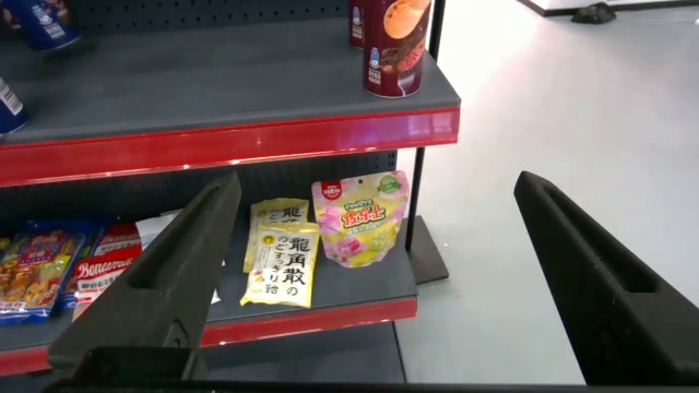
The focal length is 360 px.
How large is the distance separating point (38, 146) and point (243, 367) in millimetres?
801

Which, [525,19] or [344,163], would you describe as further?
[525,19]

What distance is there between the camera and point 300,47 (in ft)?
1.665

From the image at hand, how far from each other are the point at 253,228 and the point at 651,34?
3.404 meters

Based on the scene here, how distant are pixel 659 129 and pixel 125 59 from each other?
8.318 feet

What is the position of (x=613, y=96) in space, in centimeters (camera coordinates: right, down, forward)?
(160.2, -62.8, 219.5)

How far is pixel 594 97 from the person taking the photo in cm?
218.0

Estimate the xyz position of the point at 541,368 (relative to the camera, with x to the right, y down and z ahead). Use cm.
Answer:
(61.6, 54.6, 116.8)

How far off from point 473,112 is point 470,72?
0.419 metres

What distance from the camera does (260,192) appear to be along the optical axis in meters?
0.847

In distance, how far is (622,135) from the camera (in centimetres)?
196.2

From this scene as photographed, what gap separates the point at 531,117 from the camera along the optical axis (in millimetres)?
2033

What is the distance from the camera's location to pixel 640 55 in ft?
8.275

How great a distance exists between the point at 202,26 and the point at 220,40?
0.227 ft

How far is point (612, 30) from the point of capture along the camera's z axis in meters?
2.753

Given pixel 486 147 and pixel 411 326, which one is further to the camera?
pixel 486 147

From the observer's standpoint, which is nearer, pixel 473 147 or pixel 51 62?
pixel 51 62

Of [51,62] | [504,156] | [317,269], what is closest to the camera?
[51,62]

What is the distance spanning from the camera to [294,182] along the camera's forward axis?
33.22 inches

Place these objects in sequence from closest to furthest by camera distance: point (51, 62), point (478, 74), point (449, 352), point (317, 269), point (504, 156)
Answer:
point (51, 62)
point (317, 269)
point (449, 352)
point (504, 156)
point (478, 74)

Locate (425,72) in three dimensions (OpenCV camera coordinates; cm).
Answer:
(9.1, -15.3, 43.4)

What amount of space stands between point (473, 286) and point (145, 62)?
124.0 centimetres

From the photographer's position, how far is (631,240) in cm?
150.6
